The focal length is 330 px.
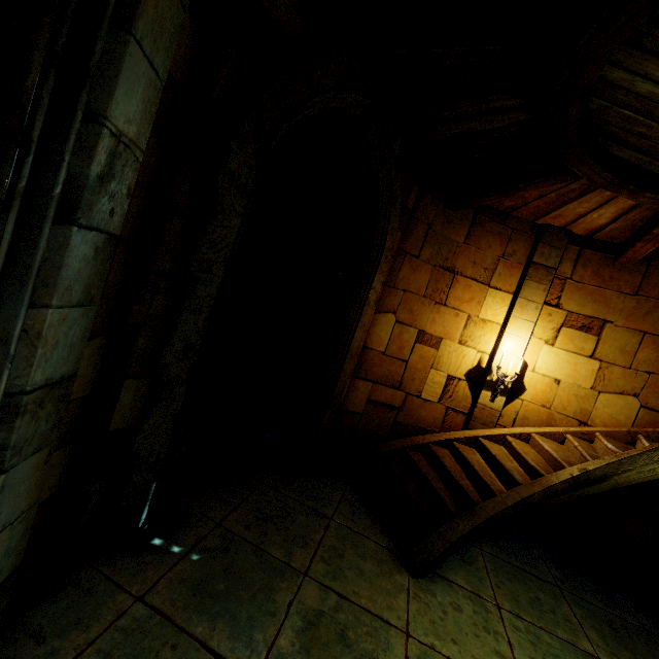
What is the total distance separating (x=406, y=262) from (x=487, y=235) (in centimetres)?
183

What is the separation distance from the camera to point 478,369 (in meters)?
6.69

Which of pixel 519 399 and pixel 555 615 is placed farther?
pixel 519 399

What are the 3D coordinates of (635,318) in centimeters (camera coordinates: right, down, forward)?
(555, -20, 596)

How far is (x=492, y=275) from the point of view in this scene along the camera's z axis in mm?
6586

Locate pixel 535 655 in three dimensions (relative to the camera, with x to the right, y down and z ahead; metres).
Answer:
(2.20, 3.47, 3.51)

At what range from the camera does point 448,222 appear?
248 inches

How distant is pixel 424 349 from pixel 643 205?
390 centimetres

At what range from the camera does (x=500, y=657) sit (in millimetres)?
3338

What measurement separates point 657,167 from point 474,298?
327 centimetres

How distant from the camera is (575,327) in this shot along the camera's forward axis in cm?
634

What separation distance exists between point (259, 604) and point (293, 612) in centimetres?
33

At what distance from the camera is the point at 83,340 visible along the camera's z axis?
1654 mm

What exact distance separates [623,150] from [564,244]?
305 cm

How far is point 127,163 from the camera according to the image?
1.52 metres

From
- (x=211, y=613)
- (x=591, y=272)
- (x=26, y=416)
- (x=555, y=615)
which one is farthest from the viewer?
(x=591, y=272)

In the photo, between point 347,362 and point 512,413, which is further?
point 512,413

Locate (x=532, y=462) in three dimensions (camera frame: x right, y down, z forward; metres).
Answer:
(3.03, 1.98, 4.90)

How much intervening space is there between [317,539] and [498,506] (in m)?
2.36

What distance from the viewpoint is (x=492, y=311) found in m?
6.63

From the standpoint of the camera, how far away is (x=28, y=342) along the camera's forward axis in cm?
134

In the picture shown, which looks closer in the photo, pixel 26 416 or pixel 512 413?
pixel 26 416

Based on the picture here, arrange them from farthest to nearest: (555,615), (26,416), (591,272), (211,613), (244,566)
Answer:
(591,272) → (555,615) → (244,566) → (211,613) → (26,416)
